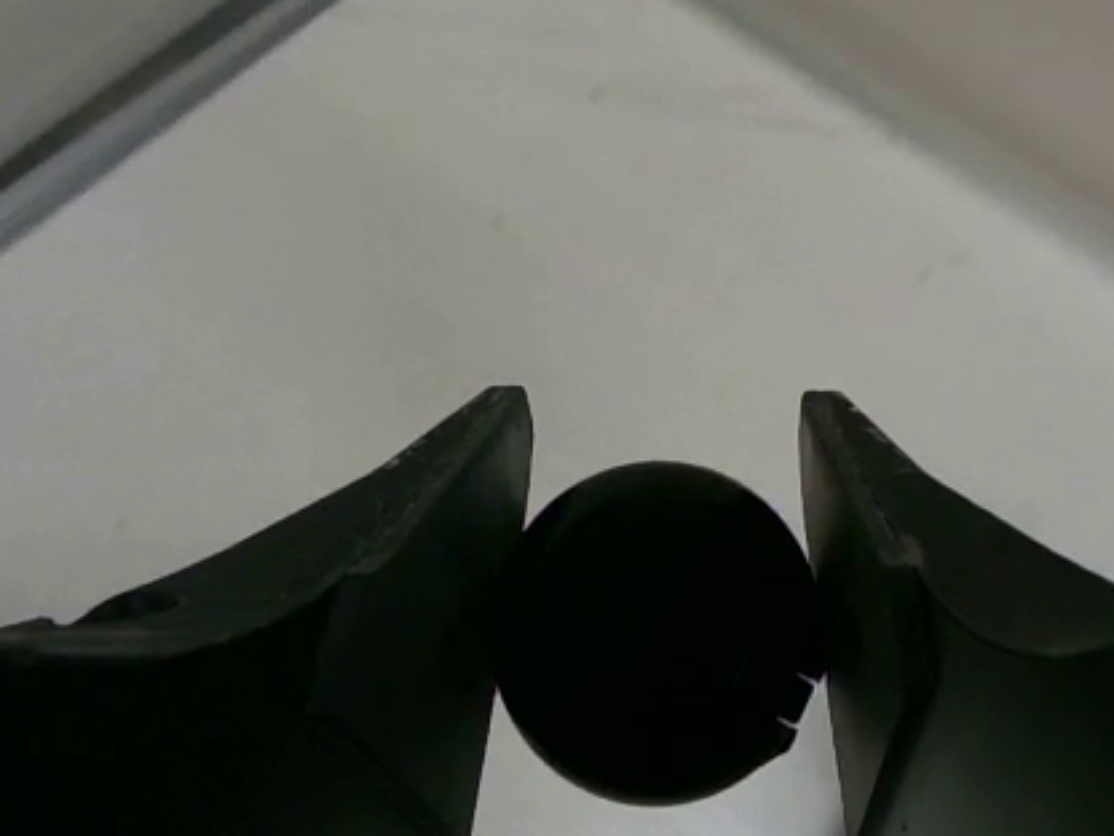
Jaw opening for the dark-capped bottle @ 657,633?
It measures about 38 mm.
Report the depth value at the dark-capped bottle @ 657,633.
Depth: 119 mm.
